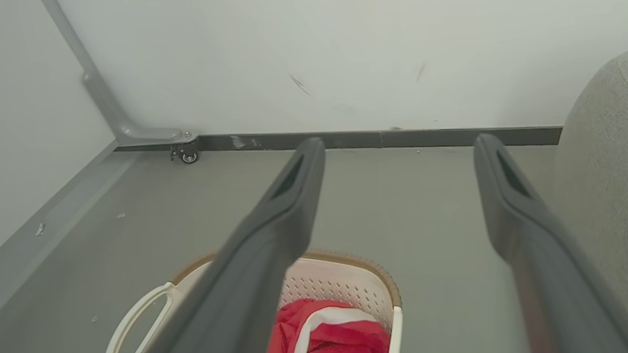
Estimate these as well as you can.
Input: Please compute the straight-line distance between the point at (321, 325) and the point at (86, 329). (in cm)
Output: 46.5 centimetres
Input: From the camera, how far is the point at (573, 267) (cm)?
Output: 6.5 centimetres
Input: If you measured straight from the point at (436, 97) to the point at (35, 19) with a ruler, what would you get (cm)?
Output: 85.8 centimetres
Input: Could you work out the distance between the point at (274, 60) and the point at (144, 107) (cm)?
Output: 40.9 centimetres
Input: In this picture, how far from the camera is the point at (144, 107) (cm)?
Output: 104.6 centimetres
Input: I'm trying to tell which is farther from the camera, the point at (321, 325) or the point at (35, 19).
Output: The point at (35, 19)
